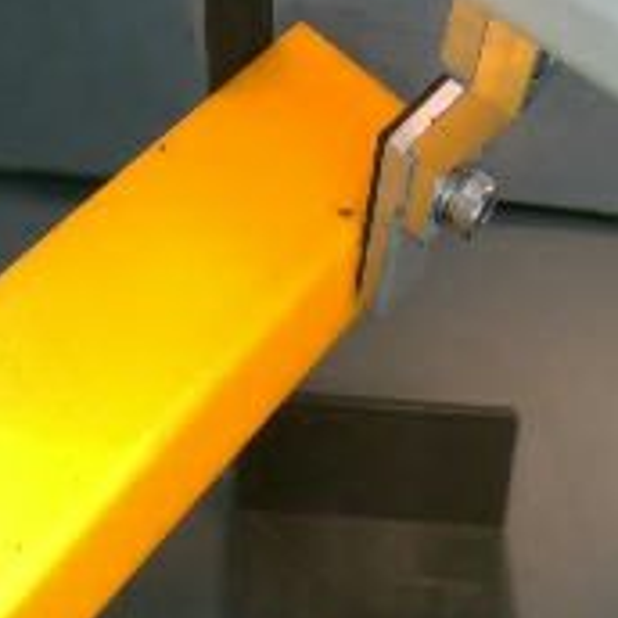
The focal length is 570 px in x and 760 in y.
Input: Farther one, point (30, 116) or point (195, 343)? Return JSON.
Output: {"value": "point (30, 116)"}
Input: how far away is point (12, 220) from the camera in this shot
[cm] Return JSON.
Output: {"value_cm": 31.7}
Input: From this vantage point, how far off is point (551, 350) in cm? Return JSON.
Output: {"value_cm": 30.5}
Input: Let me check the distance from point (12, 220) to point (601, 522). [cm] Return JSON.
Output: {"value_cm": 33.1}
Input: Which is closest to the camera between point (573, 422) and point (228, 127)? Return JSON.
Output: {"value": "point (228, 127)"}
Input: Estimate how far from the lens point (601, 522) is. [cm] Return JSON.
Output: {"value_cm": 26.4}
